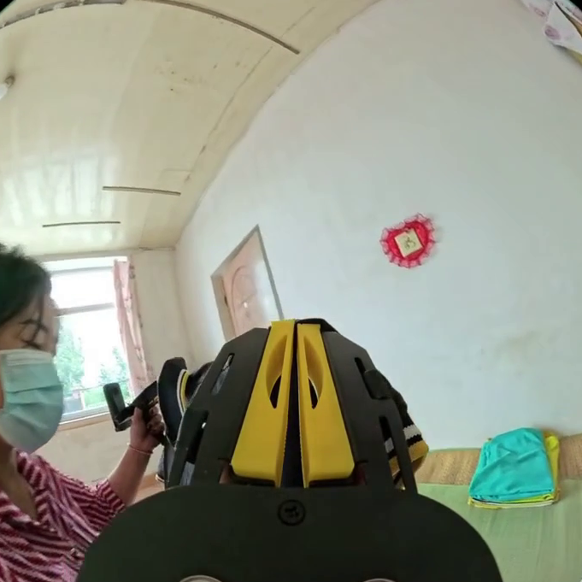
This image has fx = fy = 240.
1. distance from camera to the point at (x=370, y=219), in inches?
The distance from the camera to the point at (x=370, y=219) is 44.1 inches.
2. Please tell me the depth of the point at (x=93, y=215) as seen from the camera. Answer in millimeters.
Seen from the camera, the point at (x=93, y=215) lies at a depth of 2064 millimeters.
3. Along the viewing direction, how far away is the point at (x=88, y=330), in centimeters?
In this image, the depth of the point at (x=88, y=330) is roughly 251.6 centimeters.
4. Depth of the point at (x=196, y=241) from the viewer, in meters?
The z-distance from the camera to the point at (x=196, y=241) is 2.667 meters.
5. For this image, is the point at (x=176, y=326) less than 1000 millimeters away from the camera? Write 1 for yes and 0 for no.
0
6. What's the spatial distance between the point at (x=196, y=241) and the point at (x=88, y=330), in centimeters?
A string stretched from the point at (x=196, y=241) to the point at (x=88, y=330) would measure 194.7 centimeters.
